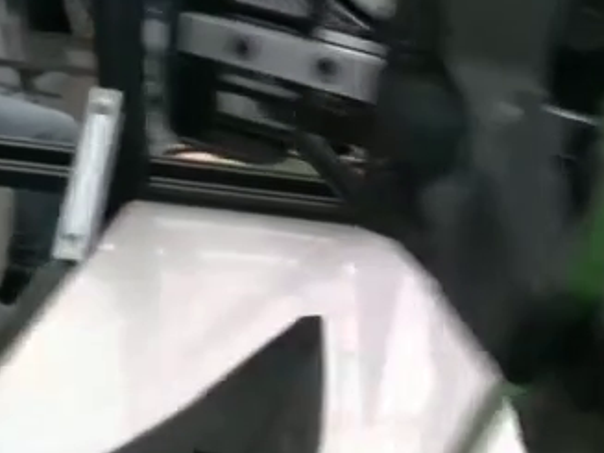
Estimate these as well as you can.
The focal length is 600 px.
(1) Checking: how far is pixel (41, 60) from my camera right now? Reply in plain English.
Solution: Relative to the camera, pixel (41, 60) sits at a depth of 121.0 in.
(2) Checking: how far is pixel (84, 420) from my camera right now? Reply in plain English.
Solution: Relative to the camera, pixel (84, 420) sits at a depth of 13.8 in.
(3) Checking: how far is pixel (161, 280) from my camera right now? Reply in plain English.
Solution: Relative to the camera, pixel (161, 280) sits at a depth of 19.0 in.
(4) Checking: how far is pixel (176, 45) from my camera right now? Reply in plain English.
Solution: Relative to the camera, pixel (176, 45) sits at a depth of 5.6 in.
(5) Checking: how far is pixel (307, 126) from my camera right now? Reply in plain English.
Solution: Relative to the camera, pixel (307, 126) sits at a depth of 5.8 in.
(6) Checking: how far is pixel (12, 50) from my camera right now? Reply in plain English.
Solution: Relative to the camera, pixel (12, 50) sits at a depth of 119.4 in.
